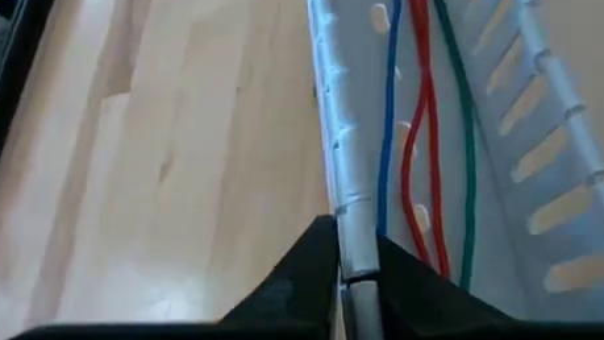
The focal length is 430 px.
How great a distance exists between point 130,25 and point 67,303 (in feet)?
0.645

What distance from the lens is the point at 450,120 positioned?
6.09 inches

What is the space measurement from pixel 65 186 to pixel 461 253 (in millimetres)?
267

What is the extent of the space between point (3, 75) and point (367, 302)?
1.346 feet

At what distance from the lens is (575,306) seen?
120mm

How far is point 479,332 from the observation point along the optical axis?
4.1cm

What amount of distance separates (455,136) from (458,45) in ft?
0.128

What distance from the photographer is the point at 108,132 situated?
0.940 feet

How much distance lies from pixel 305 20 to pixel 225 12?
6.4cm

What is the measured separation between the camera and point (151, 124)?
265 millimetres

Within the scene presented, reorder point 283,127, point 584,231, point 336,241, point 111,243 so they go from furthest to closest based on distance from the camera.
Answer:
point 111,243 → point 283,127 → point 584,231 → point 336,241

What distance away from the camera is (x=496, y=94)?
14.9 cm

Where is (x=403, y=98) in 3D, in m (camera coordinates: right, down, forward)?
(0.037, -0.026, 0.155)

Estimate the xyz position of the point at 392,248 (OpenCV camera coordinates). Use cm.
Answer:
(1.8, 1.5, 8.5)

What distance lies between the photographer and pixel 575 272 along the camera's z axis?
12.1 cm

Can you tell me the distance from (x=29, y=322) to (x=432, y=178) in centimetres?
26.7

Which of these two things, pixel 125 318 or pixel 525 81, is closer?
pixel 525 81

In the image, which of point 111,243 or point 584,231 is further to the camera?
point 111,243

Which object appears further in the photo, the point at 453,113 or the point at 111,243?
the point at 111,243

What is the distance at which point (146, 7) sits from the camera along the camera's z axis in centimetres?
31.0

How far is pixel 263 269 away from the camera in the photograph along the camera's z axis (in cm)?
19.4

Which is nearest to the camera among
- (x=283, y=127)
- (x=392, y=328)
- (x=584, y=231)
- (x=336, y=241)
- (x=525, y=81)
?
(x=392, y=328)

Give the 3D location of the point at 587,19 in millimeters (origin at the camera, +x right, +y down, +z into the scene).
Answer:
(103, -54, 151)
